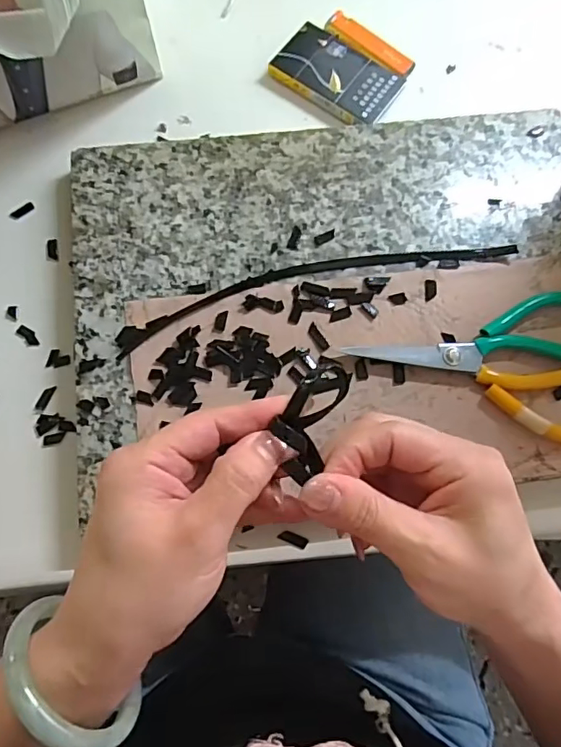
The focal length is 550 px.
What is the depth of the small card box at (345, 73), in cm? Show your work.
Edge pixels: (283, 46), (388, 107)
Actual span ≈ 10.0 cm
Apparent span = √((388 − 283)² + (107 − 46)²) = 121 px
Depth = focal length × actual span / apparent span = 550 × 10.0 / 121 = 45.5 cm
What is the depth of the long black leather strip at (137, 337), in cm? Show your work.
Edge pixels: (119, 350), (515, 244)
Actual span ≈ 28.6 cm
Apparent span = √((515 − 119)² + (350 − 244)²) = 410 px
Depth = focal length × actual span / apparent span = 550 × 28.6 / 410 = 38.4 cm
